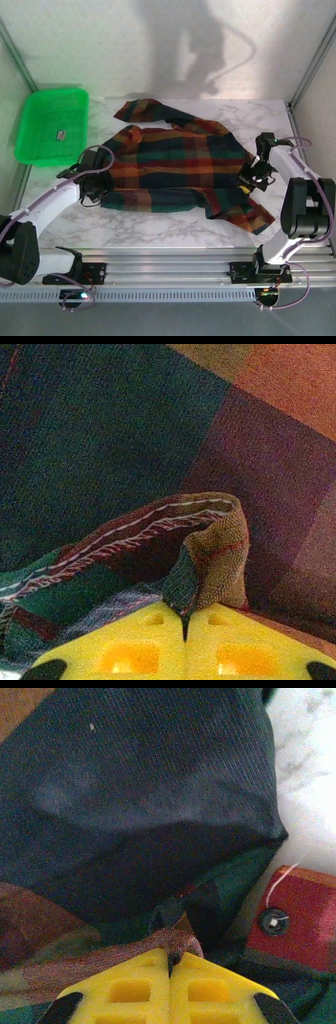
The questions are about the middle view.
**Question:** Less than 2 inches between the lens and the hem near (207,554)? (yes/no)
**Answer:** No

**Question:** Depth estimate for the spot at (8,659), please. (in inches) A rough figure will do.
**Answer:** Roughly 5 inches

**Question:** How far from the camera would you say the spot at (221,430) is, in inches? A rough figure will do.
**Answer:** Roughly 5 inches

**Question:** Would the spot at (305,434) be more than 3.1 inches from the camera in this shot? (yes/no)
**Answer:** Yes

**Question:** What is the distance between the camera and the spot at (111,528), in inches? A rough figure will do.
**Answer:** Roughly 5 inches

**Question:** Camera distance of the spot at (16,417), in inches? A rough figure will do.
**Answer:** Roughly 5 inches

